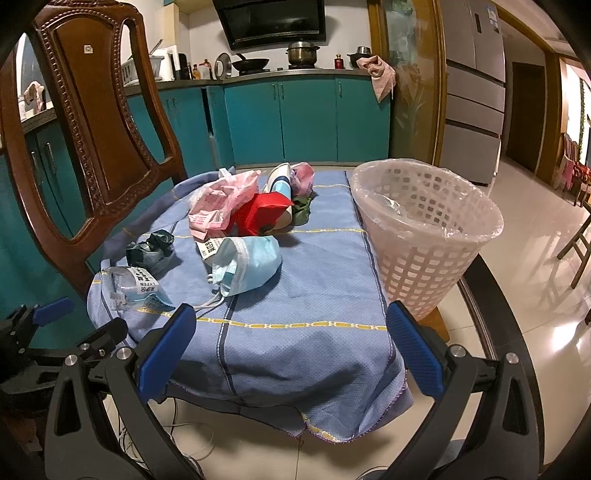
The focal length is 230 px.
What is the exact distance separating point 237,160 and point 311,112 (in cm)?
72.6

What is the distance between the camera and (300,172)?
391 mm

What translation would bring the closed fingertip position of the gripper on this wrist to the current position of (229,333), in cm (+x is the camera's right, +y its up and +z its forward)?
(-6.4, -5.6, 7.7)

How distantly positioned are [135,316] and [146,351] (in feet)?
0.719

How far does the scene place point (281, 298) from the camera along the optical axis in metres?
0.238

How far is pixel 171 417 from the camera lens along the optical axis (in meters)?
0.422

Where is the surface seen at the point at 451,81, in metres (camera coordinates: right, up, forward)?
(1.139, 1.146, 1.020)

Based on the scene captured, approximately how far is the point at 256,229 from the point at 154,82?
0.466m

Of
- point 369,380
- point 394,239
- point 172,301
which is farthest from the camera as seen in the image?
point 394,239

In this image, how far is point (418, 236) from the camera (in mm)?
244

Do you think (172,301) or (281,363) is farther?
(172,301)

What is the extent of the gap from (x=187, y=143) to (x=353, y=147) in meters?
1.210

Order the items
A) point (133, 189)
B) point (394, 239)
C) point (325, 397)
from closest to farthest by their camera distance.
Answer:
point (325, 397), point (394, 239), point (133, 189)

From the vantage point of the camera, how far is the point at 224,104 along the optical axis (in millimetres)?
1442

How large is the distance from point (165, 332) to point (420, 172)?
0.512m

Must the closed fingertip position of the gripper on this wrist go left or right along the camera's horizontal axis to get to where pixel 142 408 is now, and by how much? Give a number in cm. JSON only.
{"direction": "left", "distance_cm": 4.3}

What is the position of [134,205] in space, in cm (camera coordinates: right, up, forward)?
(-29.3, 6.5, 34.3)

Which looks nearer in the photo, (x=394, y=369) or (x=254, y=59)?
(x=394, y=369)

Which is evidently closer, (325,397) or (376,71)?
(325,397)

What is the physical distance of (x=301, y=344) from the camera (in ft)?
0.623

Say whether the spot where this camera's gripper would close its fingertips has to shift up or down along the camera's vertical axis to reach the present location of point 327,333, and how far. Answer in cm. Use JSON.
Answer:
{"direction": "down", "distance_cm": 4.8}

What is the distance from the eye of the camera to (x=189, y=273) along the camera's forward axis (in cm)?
28.5

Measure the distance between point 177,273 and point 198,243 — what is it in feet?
0.176

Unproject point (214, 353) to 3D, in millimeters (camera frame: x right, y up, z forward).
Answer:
(-77, -111, 195)

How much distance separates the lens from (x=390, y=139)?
1551 mm

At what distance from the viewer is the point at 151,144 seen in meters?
0.749

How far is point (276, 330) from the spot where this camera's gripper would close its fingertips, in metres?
0.093
